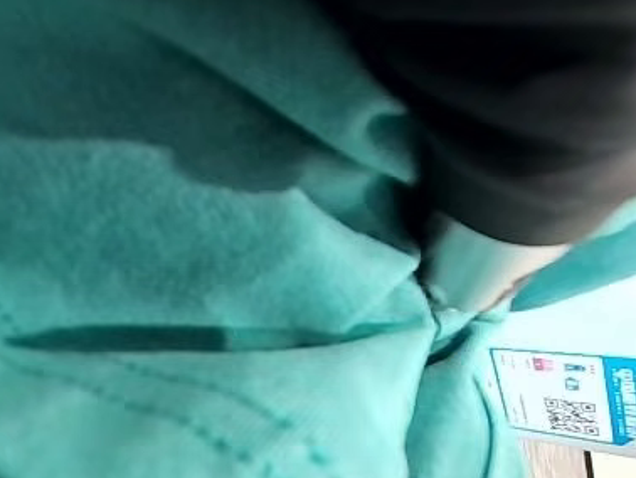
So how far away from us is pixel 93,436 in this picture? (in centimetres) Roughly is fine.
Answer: 6 centimetres
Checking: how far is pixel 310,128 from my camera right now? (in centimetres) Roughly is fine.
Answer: 7 centimetres
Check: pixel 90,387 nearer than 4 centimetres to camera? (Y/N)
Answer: N
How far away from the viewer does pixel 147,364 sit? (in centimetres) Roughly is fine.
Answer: 7 centimetres
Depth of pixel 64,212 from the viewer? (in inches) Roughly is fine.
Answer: 3 inches
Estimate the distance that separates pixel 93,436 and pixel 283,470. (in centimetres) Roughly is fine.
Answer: 3 centimetres
